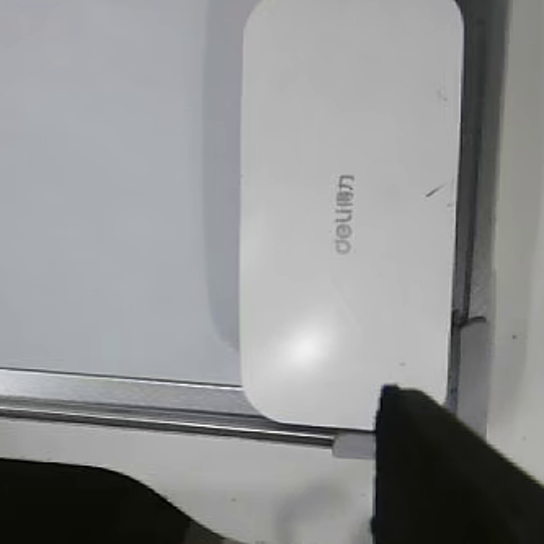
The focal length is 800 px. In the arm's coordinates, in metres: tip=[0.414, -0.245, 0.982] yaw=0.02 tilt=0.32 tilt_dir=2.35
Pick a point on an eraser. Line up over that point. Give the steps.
Eraser: at (350, 191)
Spot straight below the gripper: (254, 278)
Gap right in the picture: about 0.028 m
Gap up in the picture: about 0.026 m
Picture right, in the arm's axes = (cos(yaw), sin(yaw)) = (cos(0.02), sin(0.02)) = (1.000, 0.020)
Picture up, in the arm's axes = (-sin(yaw), cos(yaw)) = (-0.020, 1.000)
Move = gap right * picture right + gap up * picture up = 0.028 * (1.000, 0.020) + 0.026 * (-0.020, 1.000) = (0.027, 0.027) m
Goal = tip + move = (0.414, -0.245) + (0.027, 0.027) = (0.441, -0.218) m
Distance to move = sqrt(0.027^2 + 0.027^2) = 0.038 m
Already lined up (within 0.02 m)? 0.038 >= 0.02, so no
